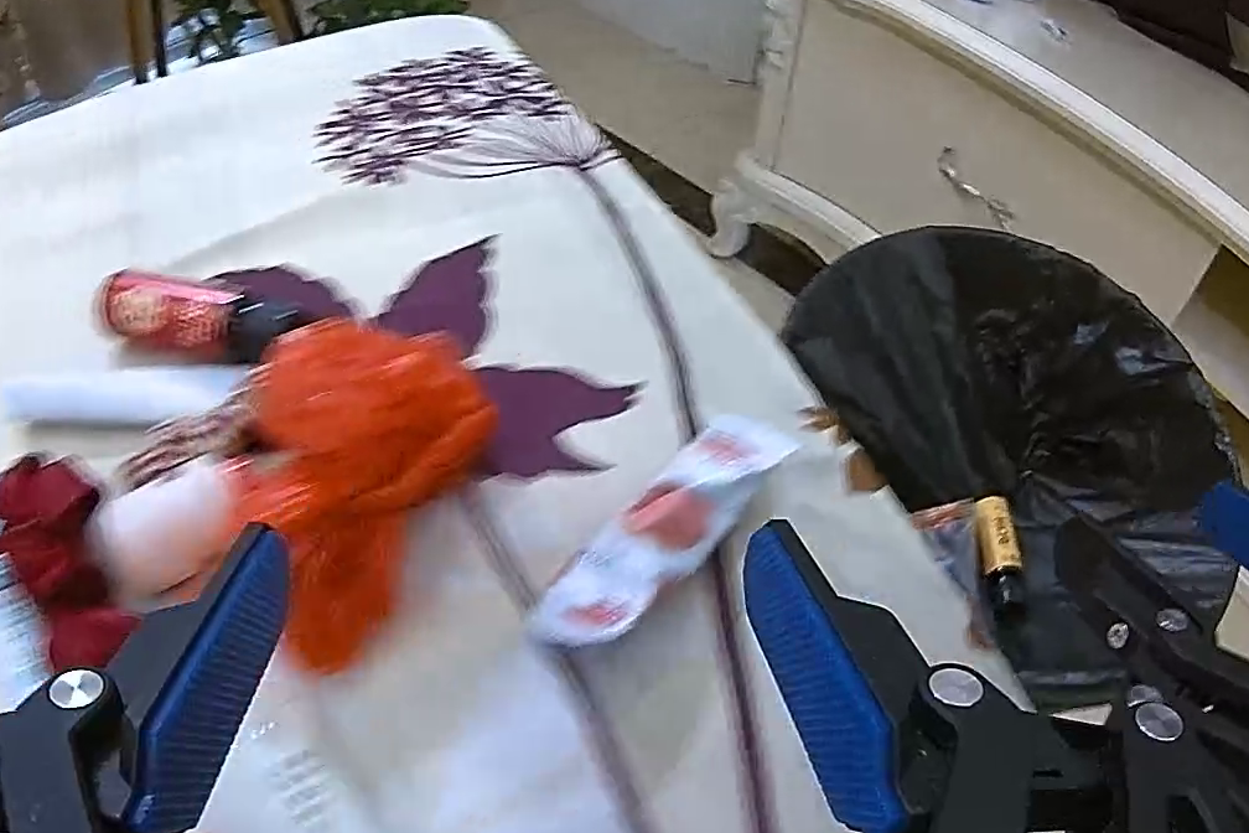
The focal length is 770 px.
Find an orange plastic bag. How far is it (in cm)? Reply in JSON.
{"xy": [377, 420], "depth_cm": 16.7}
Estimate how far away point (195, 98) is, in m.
0.35
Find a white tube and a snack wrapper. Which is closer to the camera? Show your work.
White tube: at (129, 398), depth: about 20.8 cm
Snack wrapper: at (652, 544), depth: about 16.3 cm
Compare the depths: 16.3 < 20.8
Answer: snack wrapper
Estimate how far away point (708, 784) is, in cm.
14.1
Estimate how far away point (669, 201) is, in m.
1.33
